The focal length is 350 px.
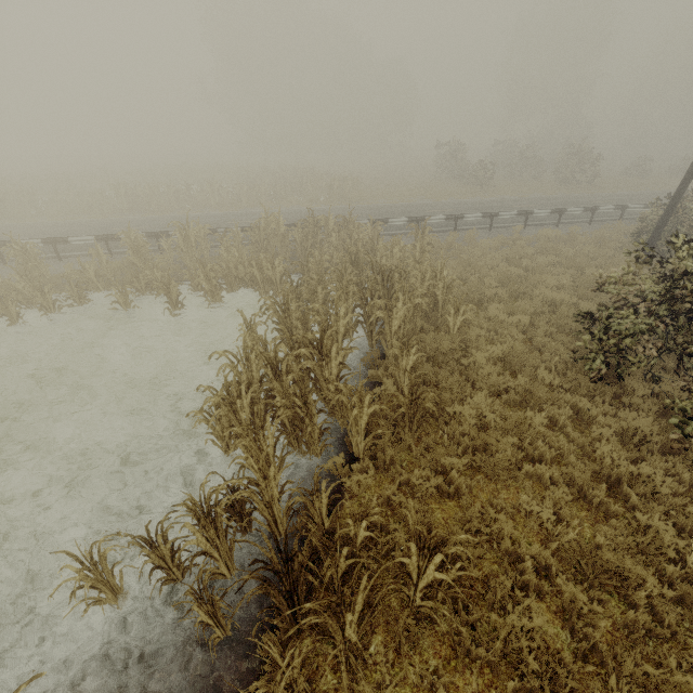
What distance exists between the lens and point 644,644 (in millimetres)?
3934

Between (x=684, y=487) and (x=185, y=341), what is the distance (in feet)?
38.2

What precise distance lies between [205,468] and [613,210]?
2386 cm

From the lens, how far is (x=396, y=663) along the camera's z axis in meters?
3.82

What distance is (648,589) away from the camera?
4090 millimetres

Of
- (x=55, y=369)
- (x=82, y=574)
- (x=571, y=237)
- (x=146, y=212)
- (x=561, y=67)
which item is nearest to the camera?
(x=82, y=574)

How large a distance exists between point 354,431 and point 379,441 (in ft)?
1.47

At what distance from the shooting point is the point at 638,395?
23.7ft

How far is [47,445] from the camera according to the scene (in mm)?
7250

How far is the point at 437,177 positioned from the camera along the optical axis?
3259 centimetres

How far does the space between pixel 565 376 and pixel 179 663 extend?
8.14m

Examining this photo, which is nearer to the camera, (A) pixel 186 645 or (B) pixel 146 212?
(A) pixel 186 645

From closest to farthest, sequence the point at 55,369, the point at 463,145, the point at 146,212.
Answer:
the point at 55,369, the point at 146,212, the point at 463,145

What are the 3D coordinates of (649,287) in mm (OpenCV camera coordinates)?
(5585, -1089, 6395)

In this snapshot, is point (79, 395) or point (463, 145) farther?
point (463, 145)

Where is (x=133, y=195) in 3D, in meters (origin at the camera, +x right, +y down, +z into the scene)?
(-14.17, -10.06, 23.08)

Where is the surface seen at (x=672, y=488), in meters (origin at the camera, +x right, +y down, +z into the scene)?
(4.99, 2.18, 5.29)

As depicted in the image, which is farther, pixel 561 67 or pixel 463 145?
pixel 561 67

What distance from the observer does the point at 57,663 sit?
403 cm

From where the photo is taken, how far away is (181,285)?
12062 millimetres

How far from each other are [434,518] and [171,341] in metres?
9.23

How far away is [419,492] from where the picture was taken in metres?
5.38
